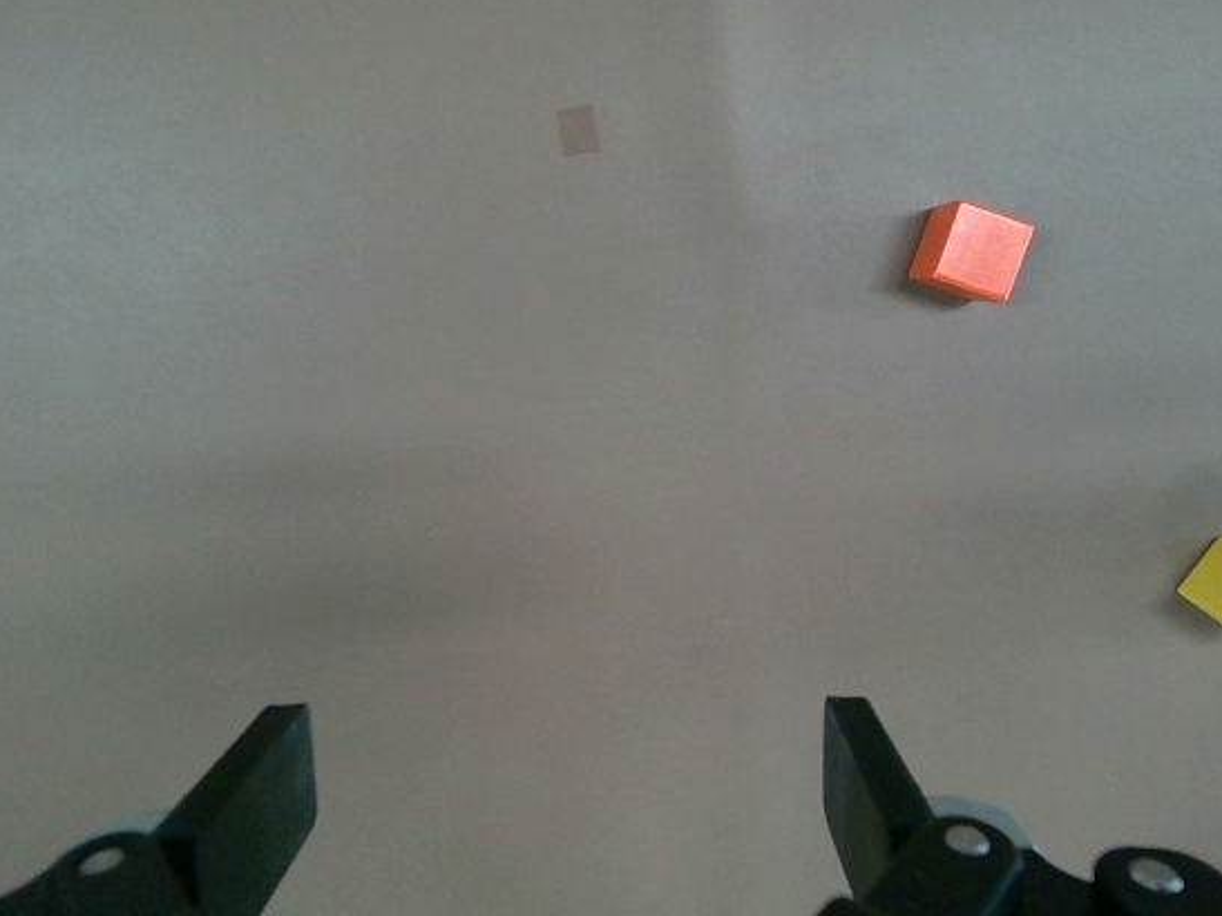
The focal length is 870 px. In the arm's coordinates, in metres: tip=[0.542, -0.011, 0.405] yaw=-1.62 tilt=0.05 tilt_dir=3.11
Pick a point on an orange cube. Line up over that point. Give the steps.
Orange cube: at (970, 246)
Where the gripper would land: (612, 401)
Error right in the picture ~ 0.218 m
Error up in the picture ~ 0.096 m
Picture right, in the arm's axes = (cos(yaw), sin(yaw)) = (cos(-1.62), sin(-1.62)) = (-0.049, -0.999)
Picture up, in the arm's axes = (-sin(yaw), cos(yaw)) = (0.999, -0.049)
Move = error right * picture right + error up * picture up = 0.218 * (-0.049, -0.999) + 0.096 * (0.999, -0.049) = (0.085, -0.222) m
New position = tip + move = (0.542, -0.011) + (0.085, -0.222) = (0.627, -0.233) m
Distance to move = sqrt(0.085**2 + (-0.222)**2) = 0.238 m
Already lined up (within 0.02 m)? 0.238 >= 0.02, so no
